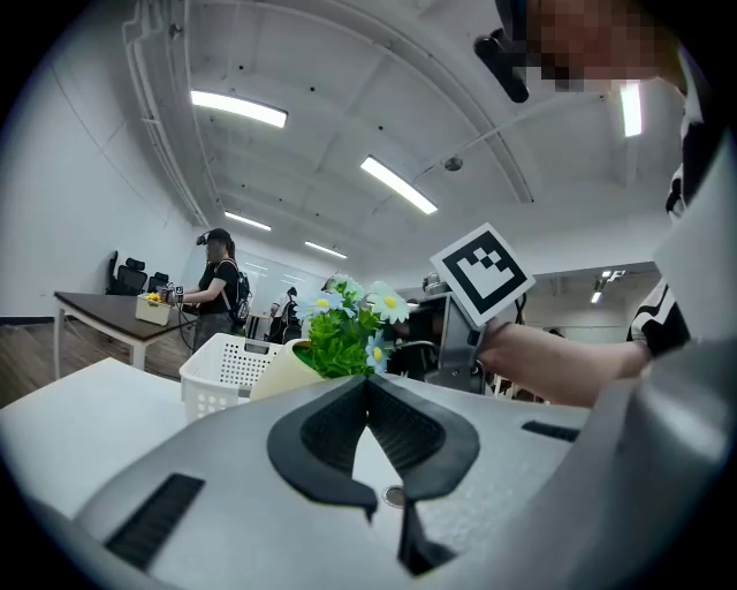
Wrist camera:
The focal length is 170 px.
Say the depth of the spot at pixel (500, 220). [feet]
8.2 feet
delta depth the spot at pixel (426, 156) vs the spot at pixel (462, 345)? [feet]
6.7 feet
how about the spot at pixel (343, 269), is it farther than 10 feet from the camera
Yes
